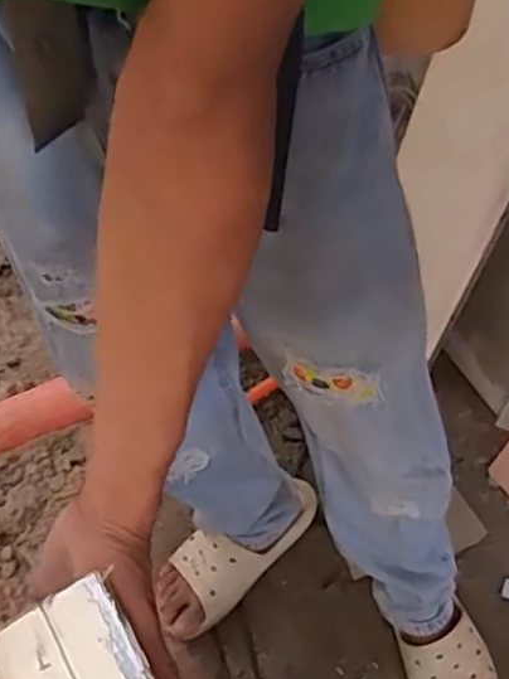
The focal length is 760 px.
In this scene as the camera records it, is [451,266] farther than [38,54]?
Yes

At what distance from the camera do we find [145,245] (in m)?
0.377

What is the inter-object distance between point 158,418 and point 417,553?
1.632 ft

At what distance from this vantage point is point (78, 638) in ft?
1.241

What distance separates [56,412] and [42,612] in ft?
2.642

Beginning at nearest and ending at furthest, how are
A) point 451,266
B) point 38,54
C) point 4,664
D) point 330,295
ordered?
point 4,664, point 38,54, point 330,295, point 451,266

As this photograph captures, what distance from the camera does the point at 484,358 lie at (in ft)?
3.573

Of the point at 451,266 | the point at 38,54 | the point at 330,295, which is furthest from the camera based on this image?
the point at 451,266

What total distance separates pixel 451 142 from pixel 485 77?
8.2 cm

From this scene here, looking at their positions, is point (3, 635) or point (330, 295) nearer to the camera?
point (3, 635)

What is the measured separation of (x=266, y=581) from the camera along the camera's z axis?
3.356 ft

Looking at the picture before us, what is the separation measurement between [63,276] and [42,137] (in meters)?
0.130

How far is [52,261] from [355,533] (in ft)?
1.462

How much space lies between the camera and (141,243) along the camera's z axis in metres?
0.378

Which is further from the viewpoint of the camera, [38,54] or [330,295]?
[330,295]

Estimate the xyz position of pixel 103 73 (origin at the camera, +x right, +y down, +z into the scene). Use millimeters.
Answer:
(-88, -155, 474)

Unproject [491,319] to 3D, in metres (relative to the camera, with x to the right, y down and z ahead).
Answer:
(0.339, -0.027, 1.065)

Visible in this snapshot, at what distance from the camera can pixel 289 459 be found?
3.700 feet

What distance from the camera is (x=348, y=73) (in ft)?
1.574

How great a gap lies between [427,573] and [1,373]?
799 mm

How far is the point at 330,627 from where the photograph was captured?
3.202 ft

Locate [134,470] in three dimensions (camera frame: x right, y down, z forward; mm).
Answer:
(-64, 72, 410)

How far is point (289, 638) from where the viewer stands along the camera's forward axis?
977 mm
